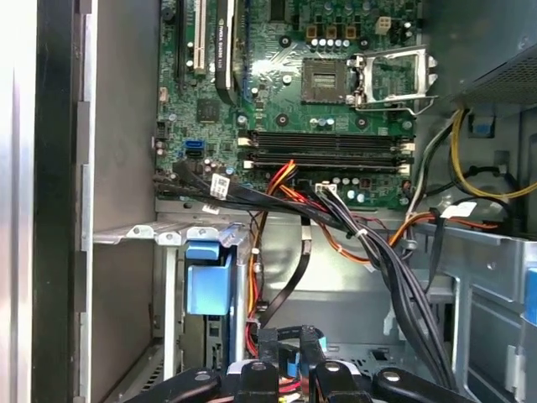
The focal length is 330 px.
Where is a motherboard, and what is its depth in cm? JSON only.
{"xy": [262, 79], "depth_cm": 31.6}
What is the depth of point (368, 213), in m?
0.327
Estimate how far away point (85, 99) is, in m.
0.168
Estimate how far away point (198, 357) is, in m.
0.186
